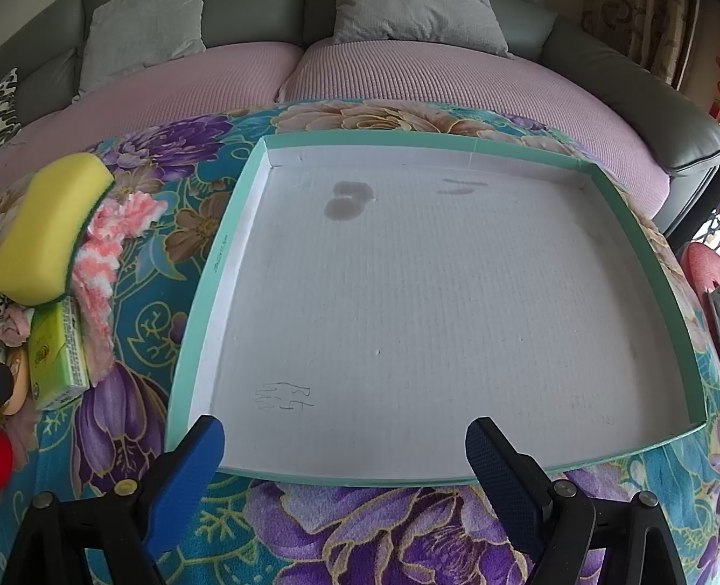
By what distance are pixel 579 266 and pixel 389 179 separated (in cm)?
15.3

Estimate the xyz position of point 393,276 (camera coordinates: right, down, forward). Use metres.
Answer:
(0.019, -0.009, 0.190)

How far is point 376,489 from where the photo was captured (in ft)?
0.420

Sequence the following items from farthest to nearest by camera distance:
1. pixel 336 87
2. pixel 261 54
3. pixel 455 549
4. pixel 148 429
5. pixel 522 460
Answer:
pixel 261 54
pixel 336 87
pixel 148 429
pixel 455 549
pixel 522 460

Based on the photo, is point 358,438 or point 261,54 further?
point 261,54

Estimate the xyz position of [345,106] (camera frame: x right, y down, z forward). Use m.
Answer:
(-0.013, -0.215, 0.339)

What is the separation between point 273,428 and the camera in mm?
142

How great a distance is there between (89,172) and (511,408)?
269 millimetres

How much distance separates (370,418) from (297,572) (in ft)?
0.264

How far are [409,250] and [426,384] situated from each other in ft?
0.275

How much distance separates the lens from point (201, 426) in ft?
0.308

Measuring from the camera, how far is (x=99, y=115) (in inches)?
15.86

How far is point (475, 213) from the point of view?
22.1 cm

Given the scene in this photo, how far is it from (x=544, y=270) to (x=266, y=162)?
21.9cm

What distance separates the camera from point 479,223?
8.46 inches

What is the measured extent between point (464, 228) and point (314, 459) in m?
0.168

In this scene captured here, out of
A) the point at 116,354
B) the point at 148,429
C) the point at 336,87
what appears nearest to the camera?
the point at 148,429

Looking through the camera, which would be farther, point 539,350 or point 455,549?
point 539,350

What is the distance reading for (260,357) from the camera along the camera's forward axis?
0.162m

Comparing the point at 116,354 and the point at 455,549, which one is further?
the point at 116,354

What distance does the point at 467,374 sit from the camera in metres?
0.157

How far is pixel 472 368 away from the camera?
0.158 meters

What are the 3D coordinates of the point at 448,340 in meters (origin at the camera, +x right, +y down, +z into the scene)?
(0.046, 0.024, 0.167)
